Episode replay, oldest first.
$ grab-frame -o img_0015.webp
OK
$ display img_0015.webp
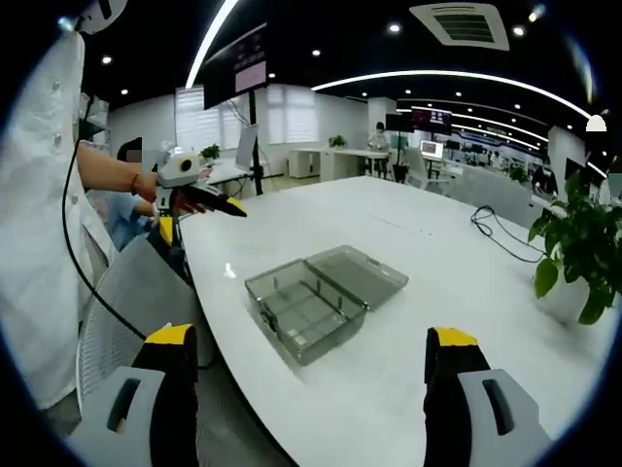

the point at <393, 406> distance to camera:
16.3 centimetres
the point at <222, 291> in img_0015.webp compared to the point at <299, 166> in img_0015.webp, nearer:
the point at <222, 291> in img_0015.webp
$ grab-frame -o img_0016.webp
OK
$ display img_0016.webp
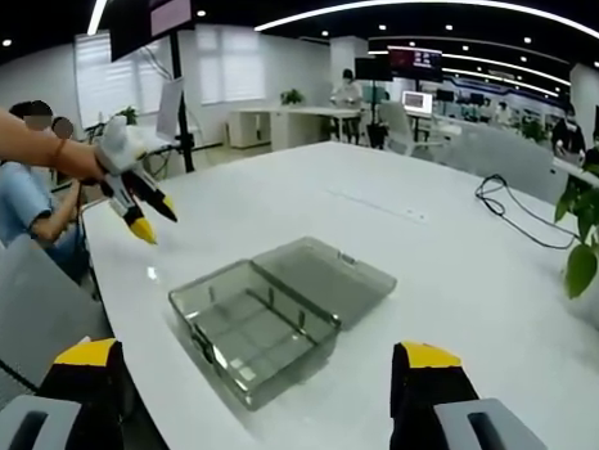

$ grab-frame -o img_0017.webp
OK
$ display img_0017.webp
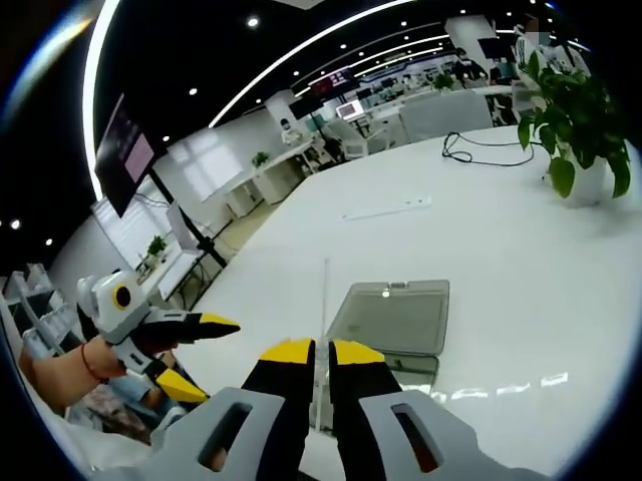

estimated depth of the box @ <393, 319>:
27.1 centimetres
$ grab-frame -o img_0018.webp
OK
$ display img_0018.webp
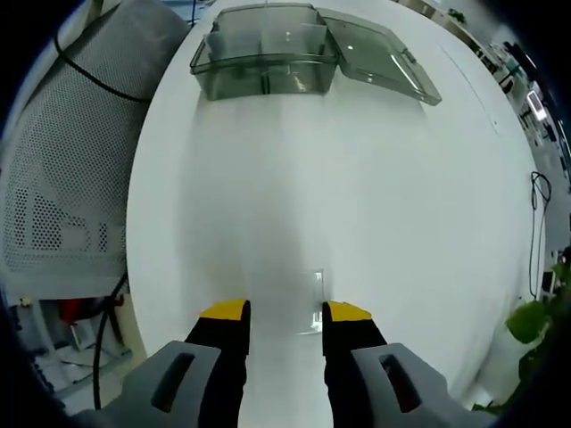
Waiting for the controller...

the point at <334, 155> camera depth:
13.4 centimetres
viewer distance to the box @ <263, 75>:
11.3 centimetres
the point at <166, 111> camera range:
14.0 centimetres
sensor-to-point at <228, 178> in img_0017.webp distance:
501.4 centimetres
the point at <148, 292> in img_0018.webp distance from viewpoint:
11.7 centimetres
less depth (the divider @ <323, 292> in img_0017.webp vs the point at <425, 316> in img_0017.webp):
the point at <425, 316> in img_0017.webp
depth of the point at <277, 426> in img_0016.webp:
19.0 centimetres
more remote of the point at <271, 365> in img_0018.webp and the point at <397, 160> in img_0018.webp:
the point at <397, 160> in img_0018.webp
